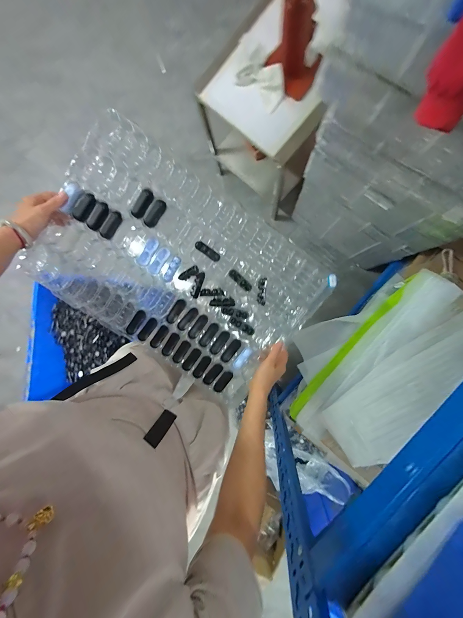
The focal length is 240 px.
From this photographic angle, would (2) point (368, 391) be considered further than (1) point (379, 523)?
Yes

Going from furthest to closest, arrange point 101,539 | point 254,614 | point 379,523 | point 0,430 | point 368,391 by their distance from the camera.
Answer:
point 368,391 → point 379,523 → point 254,614 → point 0,430 → point 101,539

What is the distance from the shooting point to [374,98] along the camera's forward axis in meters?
0.463

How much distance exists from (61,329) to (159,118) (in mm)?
1614

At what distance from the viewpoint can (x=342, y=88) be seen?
0.493 meters

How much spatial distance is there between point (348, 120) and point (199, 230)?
1.377 feet

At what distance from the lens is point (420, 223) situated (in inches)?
25.93

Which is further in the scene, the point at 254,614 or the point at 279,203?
the point at 279,203

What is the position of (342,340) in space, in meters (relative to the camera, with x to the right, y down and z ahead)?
(0.360, 0.102, 0.766)

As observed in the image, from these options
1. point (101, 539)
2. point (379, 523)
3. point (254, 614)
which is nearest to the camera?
point (101, 539)

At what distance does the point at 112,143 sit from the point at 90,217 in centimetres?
16.1

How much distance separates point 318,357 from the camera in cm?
79.0

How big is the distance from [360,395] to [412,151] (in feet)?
1.822

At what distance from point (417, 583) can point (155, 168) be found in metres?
0.754

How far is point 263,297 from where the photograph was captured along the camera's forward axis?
0.522m

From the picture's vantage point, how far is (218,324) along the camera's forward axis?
0.548 meters

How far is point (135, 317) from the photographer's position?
0.554m

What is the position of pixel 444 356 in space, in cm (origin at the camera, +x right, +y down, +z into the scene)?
(47.3, 10.6, 52.6)

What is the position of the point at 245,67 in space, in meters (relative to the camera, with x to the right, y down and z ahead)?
(0.044, -0.754, 0.739)

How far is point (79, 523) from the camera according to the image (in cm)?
18.5

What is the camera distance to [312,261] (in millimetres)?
522

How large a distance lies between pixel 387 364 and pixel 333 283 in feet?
0.894

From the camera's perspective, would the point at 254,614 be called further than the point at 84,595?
Yes
